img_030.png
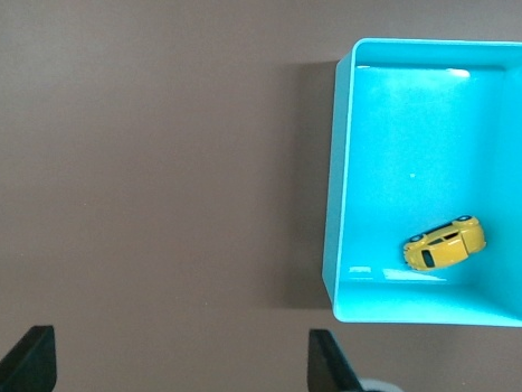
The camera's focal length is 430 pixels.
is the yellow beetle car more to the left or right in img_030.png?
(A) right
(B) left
(A) right
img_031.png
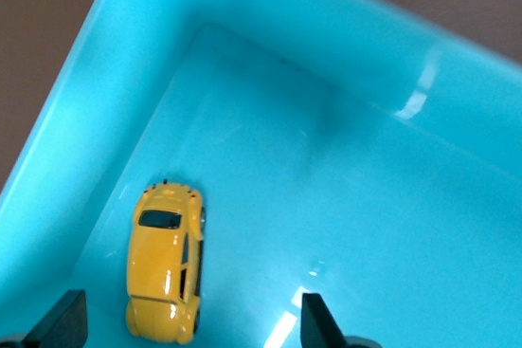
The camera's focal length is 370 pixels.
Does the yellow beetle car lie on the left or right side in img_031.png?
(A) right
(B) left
(B) left
